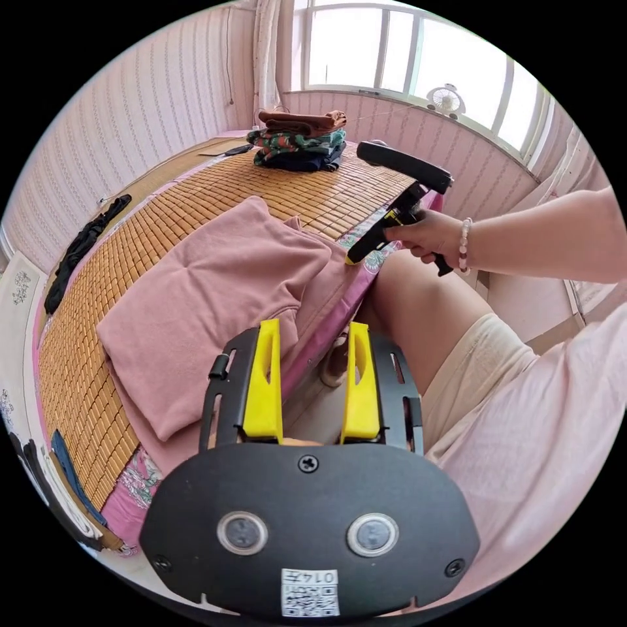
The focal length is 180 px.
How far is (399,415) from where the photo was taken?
65mm

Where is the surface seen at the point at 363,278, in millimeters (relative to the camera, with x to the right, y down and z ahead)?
(98, -85, 359)

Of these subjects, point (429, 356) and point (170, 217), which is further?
point (170, 217)

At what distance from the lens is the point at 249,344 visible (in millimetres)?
98

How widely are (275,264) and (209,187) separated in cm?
55.7

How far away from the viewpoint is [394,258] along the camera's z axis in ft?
1.166

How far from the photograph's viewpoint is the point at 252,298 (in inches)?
10.39

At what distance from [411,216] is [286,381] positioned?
29.4cm

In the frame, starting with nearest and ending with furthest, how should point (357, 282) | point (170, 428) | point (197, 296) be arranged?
point (170, 428)
point (197, 296)
point (357, 282)

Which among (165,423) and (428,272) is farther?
(428,272)

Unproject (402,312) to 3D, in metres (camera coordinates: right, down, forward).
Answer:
(0.149, -0.014, 0.292)

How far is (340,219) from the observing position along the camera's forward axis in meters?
0.406

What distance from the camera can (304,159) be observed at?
0.507 m

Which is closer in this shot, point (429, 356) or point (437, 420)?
point (437, 420)

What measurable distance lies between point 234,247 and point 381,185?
0.549 meters

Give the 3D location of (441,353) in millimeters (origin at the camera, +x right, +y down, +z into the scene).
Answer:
(173, 45, 214)

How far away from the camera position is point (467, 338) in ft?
0.623

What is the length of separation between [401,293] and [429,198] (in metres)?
0.632

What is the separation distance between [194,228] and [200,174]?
0.505 m

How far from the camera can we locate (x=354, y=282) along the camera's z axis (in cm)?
34.6

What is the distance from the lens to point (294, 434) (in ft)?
2.149

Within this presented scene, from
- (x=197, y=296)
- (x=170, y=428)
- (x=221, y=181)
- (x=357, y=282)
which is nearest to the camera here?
(x=170, y=428)

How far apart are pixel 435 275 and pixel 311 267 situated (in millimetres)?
211
